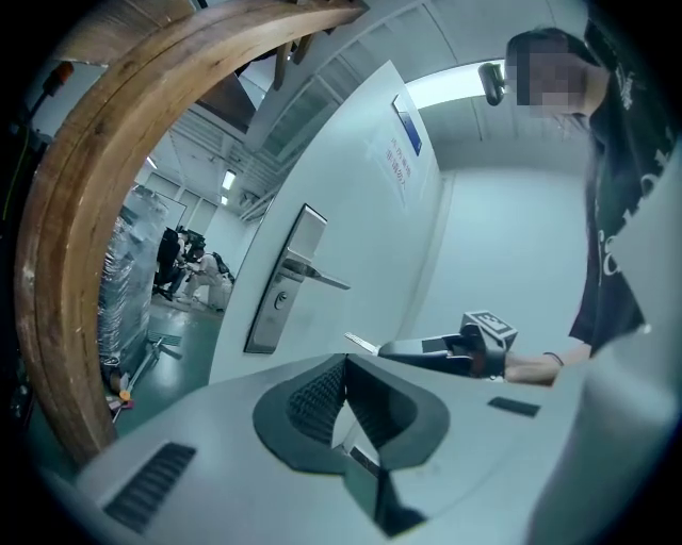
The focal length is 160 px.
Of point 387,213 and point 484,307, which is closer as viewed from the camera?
point 387,213

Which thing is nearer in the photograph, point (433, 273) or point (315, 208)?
point (315, 208)

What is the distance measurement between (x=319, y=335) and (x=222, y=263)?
3525 mm

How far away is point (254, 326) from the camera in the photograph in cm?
30.2

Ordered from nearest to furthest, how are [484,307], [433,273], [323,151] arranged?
[323,151] < [484,307] < [433,273]

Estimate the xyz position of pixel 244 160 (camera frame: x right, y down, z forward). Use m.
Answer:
(-1.770, -2.055, 2.278)

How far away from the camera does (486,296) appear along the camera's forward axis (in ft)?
2.230

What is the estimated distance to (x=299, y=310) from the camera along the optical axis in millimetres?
381

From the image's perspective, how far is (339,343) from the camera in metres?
0.515

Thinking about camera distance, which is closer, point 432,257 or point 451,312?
point 451,312

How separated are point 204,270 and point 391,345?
364.7cm

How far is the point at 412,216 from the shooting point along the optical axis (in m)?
0.710

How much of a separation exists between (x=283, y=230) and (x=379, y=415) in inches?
12.76

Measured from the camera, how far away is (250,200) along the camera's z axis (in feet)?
13.103

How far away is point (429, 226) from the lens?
91.6cm

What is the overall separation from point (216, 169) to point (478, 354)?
4588 mm

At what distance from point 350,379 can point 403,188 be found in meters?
0.708

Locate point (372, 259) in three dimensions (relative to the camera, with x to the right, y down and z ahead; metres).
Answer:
(0.102, -0.050, 0.544)

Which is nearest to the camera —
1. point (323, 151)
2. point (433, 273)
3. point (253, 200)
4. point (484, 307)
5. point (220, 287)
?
point (323, 151)

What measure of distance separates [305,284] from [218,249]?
17.061ft

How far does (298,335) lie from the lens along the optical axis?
39.4cm

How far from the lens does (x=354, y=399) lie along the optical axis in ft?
0.303

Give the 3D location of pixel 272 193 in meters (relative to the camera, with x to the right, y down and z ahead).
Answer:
(-1.524, -1.748, 3.105)
